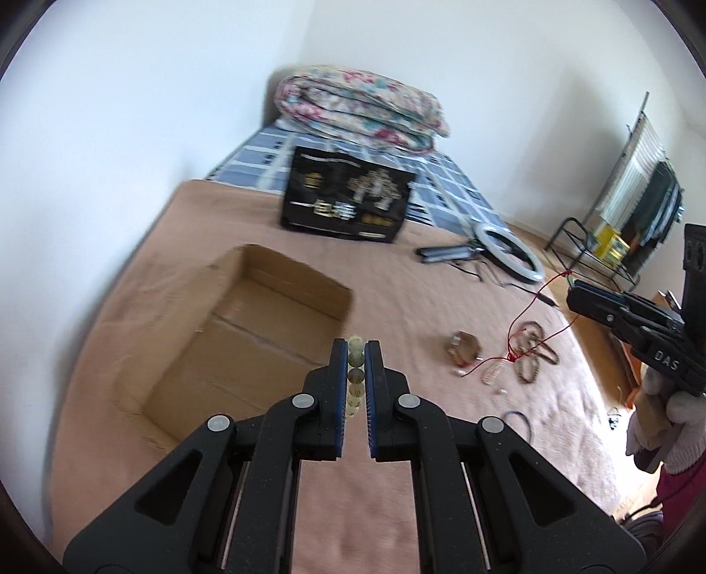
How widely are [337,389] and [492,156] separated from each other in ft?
6.260

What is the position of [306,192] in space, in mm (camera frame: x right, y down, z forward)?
(-80, -146, 439)

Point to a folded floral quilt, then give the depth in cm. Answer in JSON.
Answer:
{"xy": [362, 106], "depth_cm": 93.1}

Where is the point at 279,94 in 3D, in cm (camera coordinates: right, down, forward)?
(-28.3, -70.0, 83.3)

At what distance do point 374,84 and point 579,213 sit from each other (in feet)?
7.000

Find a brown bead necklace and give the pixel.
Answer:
[536, 353]

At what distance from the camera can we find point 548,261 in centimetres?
164.8

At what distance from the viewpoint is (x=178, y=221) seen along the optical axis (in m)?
0.409

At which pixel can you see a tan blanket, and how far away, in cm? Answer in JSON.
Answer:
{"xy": [397, 274], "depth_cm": 48.2}

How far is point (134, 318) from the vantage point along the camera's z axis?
0.263 m

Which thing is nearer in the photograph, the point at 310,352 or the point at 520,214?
the point at 310,352

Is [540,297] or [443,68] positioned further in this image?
[443,68]

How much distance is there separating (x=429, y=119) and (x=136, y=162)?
1019mm

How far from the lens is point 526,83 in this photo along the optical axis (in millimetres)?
1123

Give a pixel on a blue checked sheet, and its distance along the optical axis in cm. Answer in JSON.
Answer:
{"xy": [446, 186], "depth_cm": 99.2}

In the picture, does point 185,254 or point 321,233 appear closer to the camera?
point 185,254

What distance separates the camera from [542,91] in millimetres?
1138

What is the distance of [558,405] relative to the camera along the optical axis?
1.152 ft

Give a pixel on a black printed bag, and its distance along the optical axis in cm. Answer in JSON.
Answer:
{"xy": [349, 199], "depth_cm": 46.6}

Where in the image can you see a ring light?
[514,254]

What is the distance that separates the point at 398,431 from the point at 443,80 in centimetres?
170.3

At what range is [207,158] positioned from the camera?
0.565 m

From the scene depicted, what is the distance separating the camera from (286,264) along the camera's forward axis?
338 millimetres
